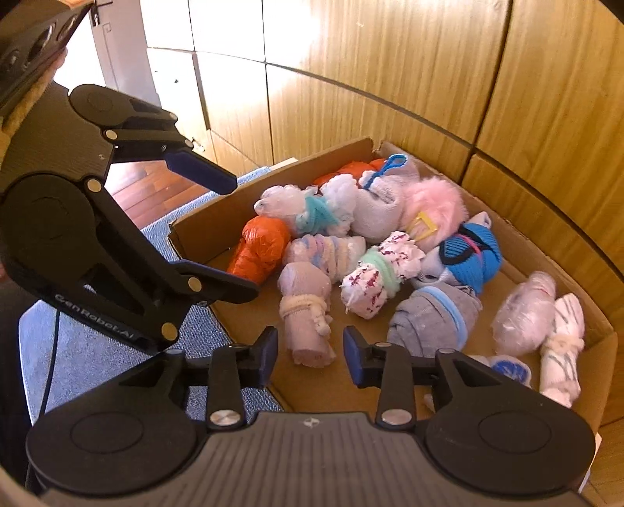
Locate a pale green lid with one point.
not visible

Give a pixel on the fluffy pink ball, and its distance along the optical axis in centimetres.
[436, 203], 20.4 centimeters

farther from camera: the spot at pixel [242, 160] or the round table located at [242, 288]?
not in the image

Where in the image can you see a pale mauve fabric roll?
[306, 308]

